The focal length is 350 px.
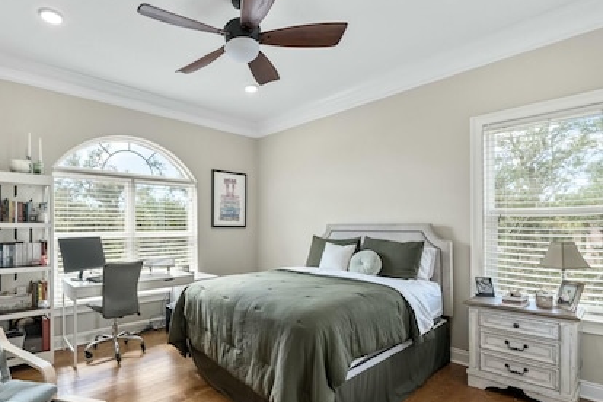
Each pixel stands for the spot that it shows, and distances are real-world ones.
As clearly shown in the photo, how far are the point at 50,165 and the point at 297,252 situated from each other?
3.12m

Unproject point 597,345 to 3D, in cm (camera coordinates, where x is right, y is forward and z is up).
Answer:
(207, 281, -106)

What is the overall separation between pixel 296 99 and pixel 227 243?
7.02 feet

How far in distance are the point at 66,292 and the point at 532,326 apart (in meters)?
3.93

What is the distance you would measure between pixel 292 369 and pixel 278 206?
3353 millimetres

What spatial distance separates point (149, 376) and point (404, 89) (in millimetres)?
3699

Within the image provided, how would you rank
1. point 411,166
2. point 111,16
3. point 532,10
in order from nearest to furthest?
point 111,16
point 532,10
point 411,166

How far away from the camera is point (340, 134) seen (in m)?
4.47

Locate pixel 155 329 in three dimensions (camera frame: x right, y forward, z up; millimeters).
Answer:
(-1814, 3939, -1589)

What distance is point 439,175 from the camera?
3661 mm

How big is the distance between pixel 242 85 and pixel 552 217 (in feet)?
10.1

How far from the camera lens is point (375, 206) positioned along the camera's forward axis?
4097mm

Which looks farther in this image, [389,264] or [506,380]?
[389,264]

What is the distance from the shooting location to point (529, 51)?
329cm

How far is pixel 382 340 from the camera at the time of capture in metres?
2.35

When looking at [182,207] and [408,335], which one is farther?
[182,207]

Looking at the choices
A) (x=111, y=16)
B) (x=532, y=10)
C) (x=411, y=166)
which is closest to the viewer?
(x=111, y=16)

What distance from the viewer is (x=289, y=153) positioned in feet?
16.5

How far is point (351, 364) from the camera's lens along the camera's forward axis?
6.95 ft

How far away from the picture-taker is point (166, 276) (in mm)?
3874

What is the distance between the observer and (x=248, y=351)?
2.15 meters

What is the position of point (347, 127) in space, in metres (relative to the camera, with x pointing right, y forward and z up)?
(0.48, 4.41, 0.85)

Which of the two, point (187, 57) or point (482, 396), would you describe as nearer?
point (482, 396)
